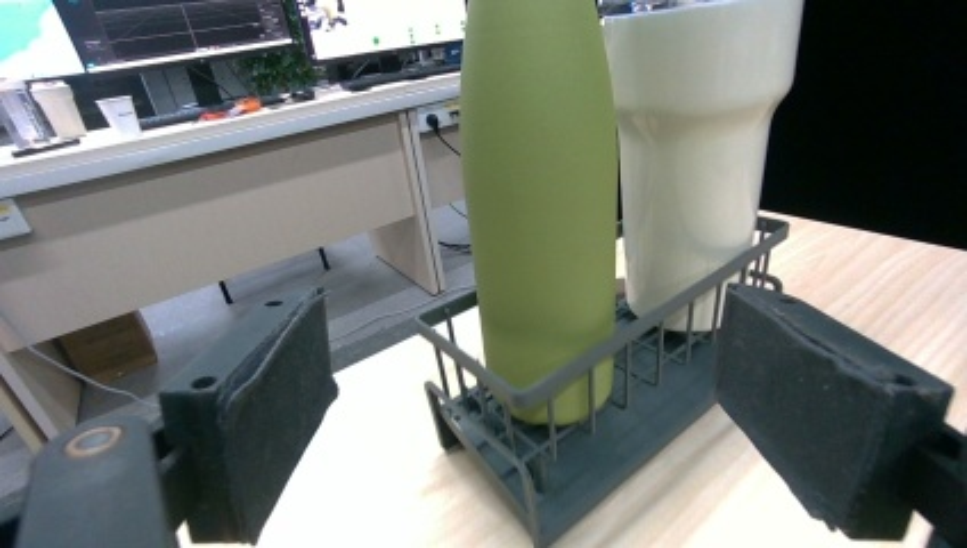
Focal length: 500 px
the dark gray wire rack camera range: 27.2 centimeters
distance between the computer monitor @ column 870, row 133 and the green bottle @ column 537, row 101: 112.2 centimeters
